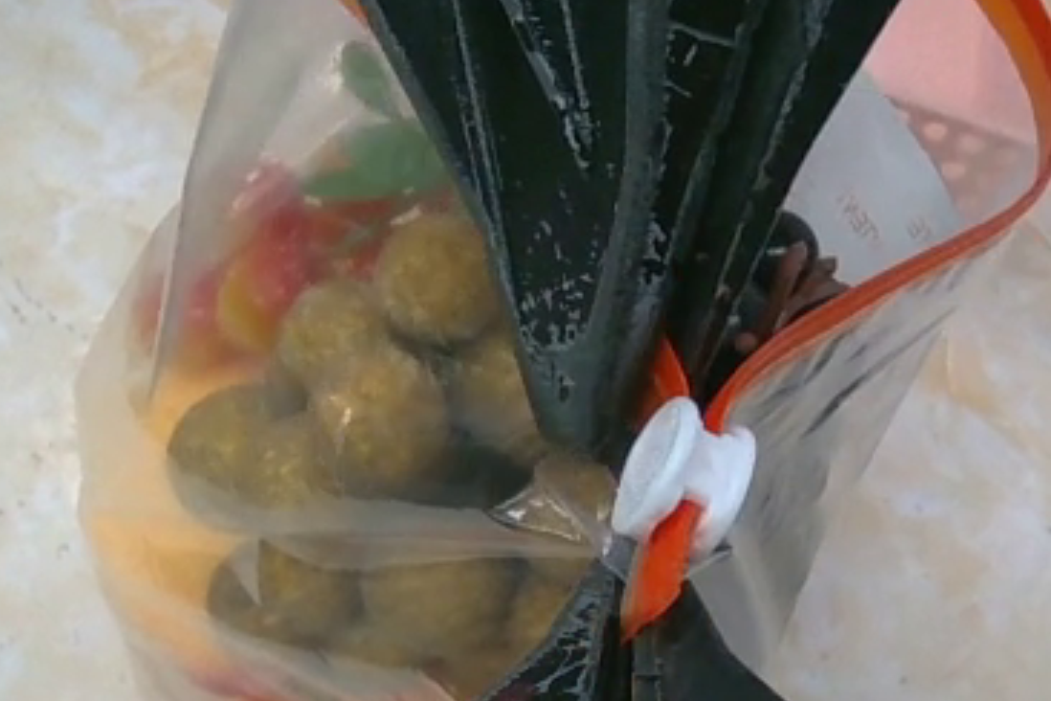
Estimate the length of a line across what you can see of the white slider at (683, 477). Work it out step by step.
Actual size ≈ 1.4 cm
Endpoints: (626, 458), (746, 498)
Apparent size = √((746 - 626)² + (498 - 458)²) = 126 px
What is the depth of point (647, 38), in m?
0.097
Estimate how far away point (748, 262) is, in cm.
12.0
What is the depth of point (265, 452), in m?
0.184
